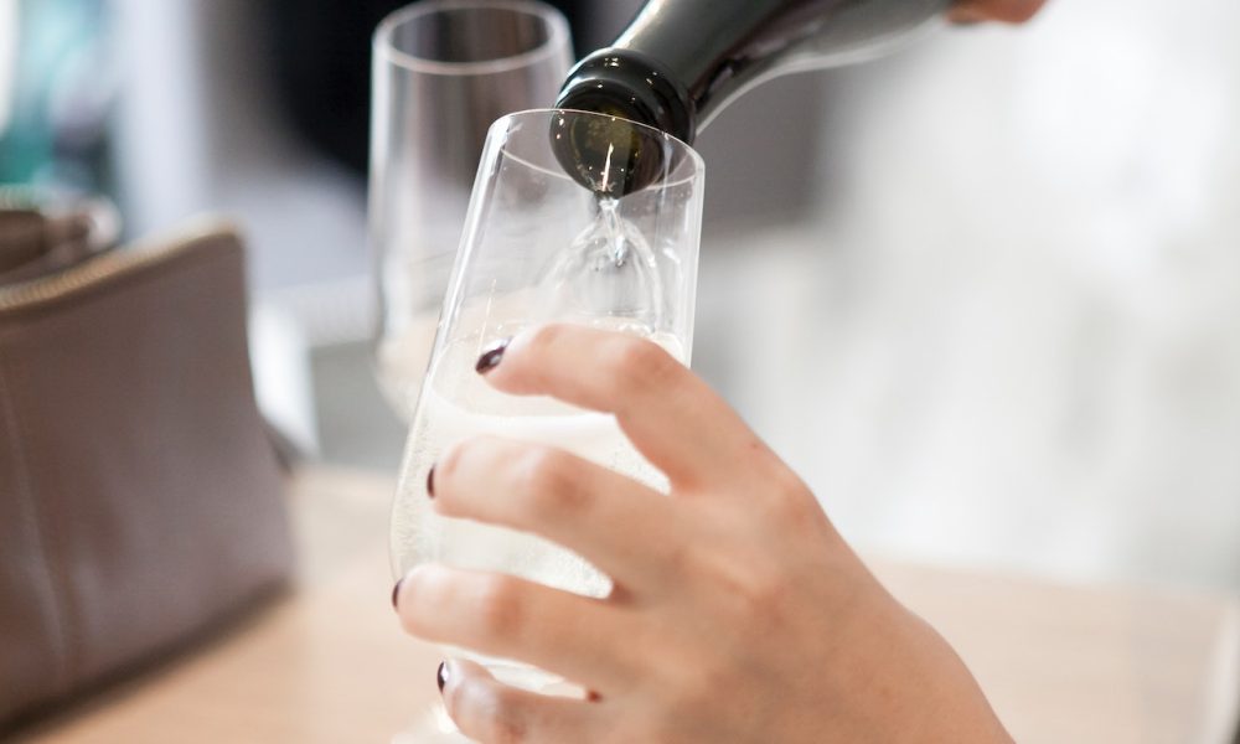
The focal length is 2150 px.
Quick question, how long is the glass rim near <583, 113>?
5.2 centimeters
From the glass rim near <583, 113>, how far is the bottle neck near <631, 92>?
1.4 centimeters
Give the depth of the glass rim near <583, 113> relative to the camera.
51.2 centimeters
